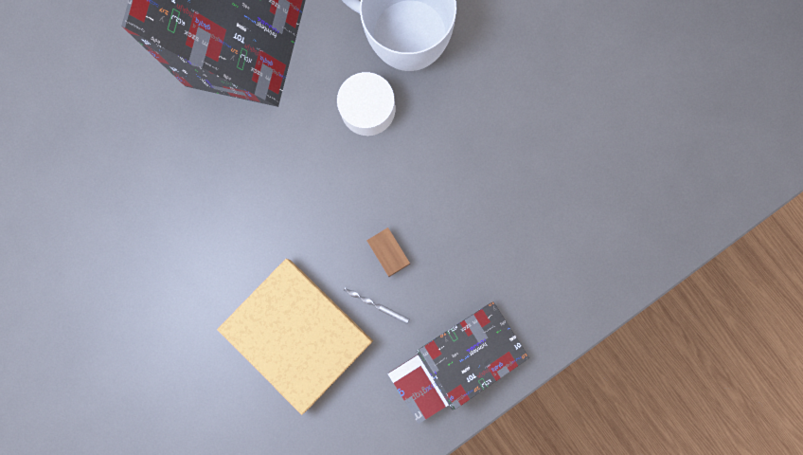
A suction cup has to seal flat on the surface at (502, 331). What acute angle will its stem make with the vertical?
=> 19 degrees
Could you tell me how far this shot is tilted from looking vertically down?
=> 7 degrees
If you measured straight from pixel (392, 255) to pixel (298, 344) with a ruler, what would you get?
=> 11.2 cm
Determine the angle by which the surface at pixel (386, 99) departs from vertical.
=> 90 degrees
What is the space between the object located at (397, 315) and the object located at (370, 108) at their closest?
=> 14.1 cm
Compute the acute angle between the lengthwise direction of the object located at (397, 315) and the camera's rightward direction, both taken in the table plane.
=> 27 degrees
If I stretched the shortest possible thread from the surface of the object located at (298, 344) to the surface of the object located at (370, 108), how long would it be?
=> 13.1 cm
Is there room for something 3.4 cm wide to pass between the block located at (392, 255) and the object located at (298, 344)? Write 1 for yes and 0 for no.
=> 1
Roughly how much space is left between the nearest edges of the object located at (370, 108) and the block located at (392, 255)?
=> 8.8 cm
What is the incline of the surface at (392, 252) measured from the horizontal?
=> 0 degrees
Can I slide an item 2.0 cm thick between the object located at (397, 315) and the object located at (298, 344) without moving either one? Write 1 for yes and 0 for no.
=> 0
